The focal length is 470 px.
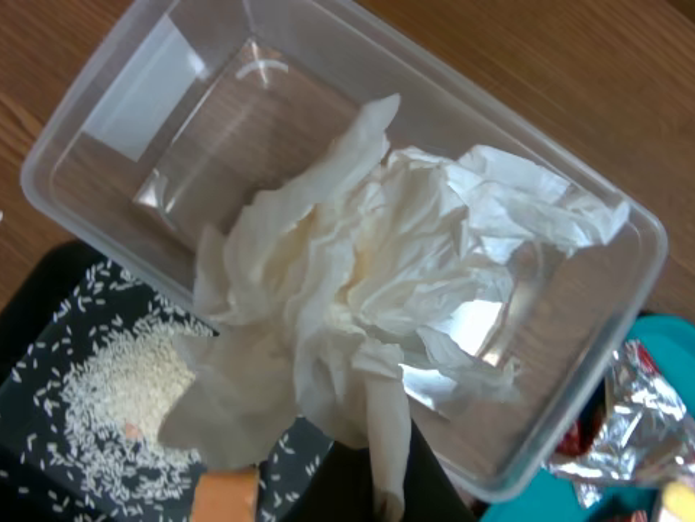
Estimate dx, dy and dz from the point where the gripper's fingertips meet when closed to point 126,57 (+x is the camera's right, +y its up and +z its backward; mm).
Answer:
(-125, 144, -168)

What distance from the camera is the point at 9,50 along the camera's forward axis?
0.355 m

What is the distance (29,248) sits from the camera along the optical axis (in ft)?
1.145

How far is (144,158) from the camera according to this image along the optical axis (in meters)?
0.334

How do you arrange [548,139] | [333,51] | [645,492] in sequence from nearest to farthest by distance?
1. [548,139]
2. [333,51]
3. [645,492]

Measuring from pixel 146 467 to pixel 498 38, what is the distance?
1.343 feet

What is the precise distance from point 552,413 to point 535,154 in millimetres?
147

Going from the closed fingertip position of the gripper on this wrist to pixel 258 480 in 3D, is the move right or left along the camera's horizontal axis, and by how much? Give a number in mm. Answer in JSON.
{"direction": "left", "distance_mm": 67}

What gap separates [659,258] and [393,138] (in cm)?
19.6

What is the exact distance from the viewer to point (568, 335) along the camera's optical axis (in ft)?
1.133

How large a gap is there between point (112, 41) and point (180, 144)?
0.338 feet

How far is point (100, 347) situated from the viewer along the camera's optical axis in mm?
343

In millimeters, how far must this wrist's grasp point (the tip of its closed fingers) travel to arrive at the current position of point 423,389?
260

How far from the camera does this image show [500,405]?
0.344 m

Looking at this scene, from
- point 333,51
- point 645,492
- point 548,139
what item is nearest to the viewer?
point 548,139

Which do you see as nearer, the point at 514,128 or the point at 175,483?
the point at 514,128

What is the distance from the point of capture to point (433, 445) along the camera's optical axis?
1.128 feet

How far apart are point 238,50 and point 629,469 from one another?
398 mm

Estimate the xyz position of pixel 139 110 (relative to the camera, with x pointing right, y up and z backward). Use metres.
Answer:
(-0.127, 0.092, -0.299)

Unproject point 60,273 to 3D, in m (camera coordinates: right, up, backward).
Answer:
(-0.193, -0.008, -0.331)

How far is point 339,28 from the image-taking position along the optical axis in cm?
27.2

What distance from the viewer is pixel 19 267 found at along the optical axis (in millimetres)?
348

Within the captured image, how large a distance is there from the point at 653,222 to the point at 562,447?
0.159m

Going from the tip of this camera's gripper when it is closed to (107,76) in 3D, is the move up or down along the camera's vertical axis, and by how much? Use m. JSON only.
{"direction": "up", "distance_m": 0.133}

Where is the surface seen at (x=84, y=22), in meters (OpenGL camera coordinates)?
(-0.191, 0.174, -0.356)

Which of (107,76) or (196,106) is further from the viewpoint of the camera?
(196,106)
